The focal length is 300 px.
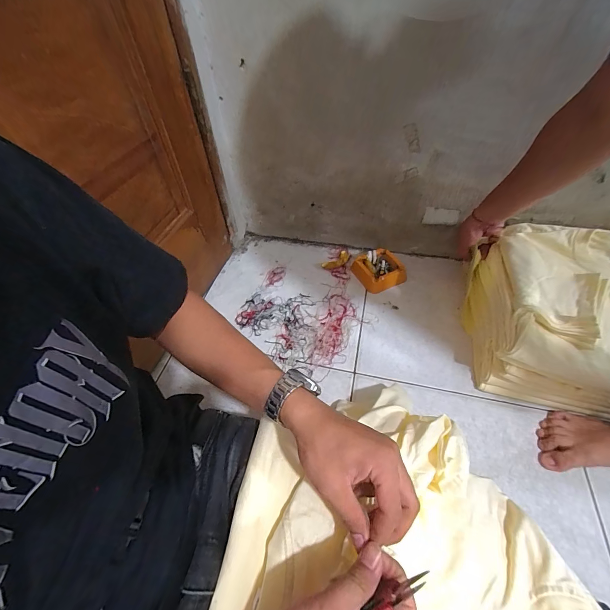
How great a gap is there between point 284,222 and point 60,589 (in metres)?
0.77

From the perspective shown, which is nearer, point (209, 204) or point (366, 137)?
point (366, 137)

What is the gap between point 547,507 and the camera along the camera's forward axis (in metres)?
0.47

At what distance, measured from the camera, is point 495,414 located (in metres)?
0.56

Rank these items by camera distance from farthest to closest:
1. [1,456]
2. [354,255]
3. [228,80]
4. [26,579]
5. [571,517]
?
[354,255]
[228,80]
[571,517]
[26,579]
[1,456]

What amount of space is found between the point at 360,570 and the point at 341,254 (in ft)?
2.21

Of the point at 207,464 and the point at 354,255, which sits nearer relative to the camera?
the point at 207,464

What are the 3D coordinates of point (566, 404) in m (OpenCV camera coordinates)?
(0.467, 0.177, 0.543)

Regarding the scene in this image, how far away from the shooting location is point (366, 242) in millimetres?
829

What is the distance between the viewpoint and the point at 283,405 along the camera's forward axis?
11.84 inches

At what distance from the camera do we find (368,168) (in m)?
0.67

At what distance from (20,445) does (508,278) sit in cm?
69.5

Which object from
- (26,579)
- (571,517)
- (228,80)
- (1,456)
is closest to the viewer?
(1,456)

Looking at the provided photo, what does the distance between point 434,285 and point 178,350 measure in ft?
2.01

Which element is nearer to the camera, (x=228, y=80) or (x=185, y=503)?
(x=185, y=503)

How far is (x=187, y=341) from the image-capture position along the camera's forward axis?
0.37 meters

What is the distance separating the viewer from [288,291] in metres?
0.76

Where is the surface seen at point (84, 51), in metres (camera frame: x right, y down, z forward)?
(-0.269, -0.309, 0.370)

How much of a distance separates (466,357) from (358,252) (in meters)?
0.38

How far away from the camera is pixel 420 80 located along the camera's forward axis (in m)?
0.51

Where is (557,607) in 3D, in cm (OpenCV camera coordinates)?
(22.1, 26.5, 26.6)

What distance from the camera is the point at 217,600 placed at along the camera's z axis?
278 millimetres

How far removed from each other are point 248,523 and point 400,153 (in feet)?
2.21
